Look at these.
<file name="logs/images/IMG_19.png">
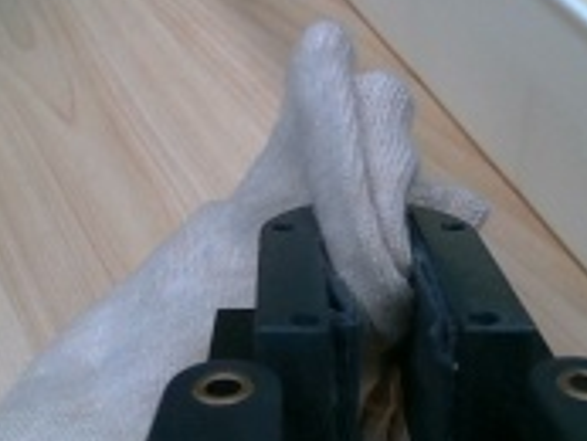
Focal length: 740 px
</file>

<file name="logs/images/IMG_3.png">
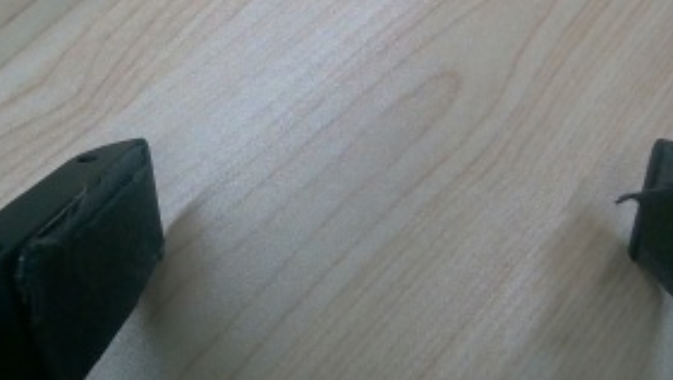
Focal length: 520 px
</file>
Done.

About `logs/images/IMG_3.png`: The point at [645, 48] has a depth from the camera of 11.2 cm.
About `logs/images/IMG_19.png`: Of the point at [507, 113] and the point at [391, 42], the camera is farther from the point at [391, 42].
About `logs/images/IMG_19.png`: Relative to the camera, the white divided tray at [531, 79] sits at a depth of 17.8 cm.
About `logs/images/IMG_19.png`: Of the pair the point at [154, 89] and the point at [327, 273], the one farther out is the point at [154, 89].
